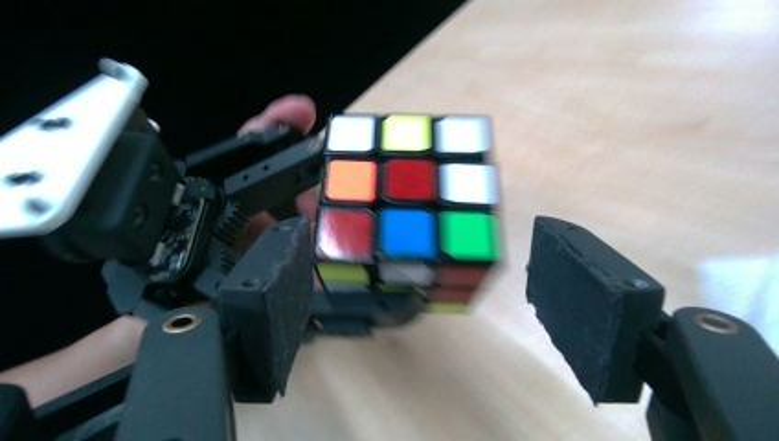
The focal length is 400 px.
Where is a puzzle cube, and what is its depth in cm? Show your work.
Location: (406, 223)
Edge pixels: (320, 209), (494, 215)
Size in pixels = √((494 − 320)² + (215 − 209)²) = 174 px
Real size ≈ 5.5 cm
Depth = focal length × real size / size in pixels = 400 × 5.5 / 174 = 12.6 cm
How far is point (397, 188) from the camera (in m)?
0.13
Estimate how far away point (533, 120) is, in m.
0.32
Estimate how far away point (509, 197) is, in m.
0.28
